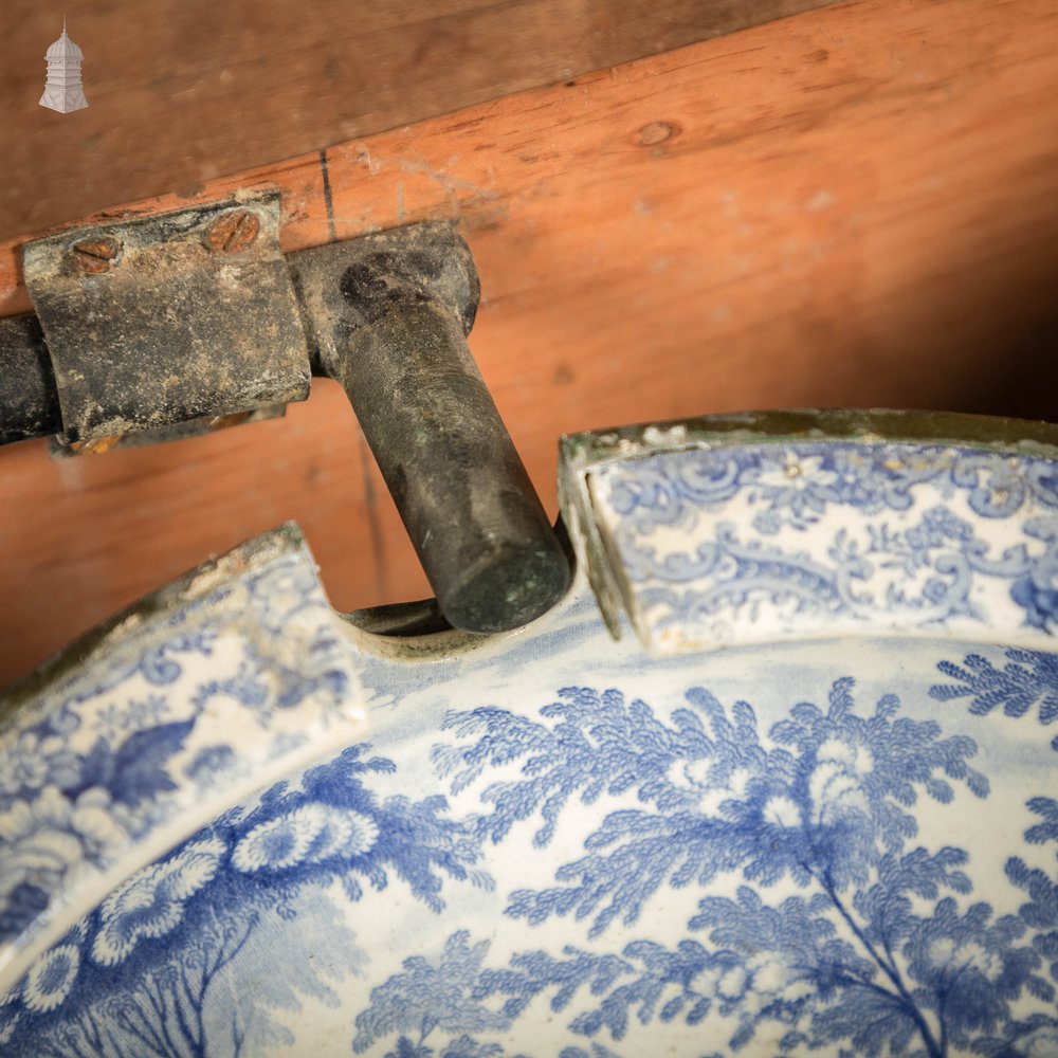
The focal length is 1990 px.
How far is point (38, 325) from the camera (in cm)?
34.2
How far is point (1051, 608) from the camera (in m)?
0.308
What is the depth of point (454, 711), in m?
0.346
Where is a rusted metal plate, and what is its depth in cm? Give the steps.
Pixel: (169, 320)
Opposite edges: (47, 341), (294, 296)
Size in the image = √((294 - 47)² + (341 - 296)²) = 251 px
Physical size ≈ 4.3 cm
Depth = focal length · physical size / size in the image = 1990 · 4.3 / 251 = 34.1 cm
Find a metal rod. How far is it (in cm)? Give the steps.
Pixel: (432, 418)
Opposite edges: (359, 240), (521, 624)
Size in the image = √((521 - 359)² + (624 - 240)²) = 417 px
Physical size ≈ 6.9 cm
Depth = focal length · physical size / size in the image = 1990 · 6.9 / 417 = 32.9 cm
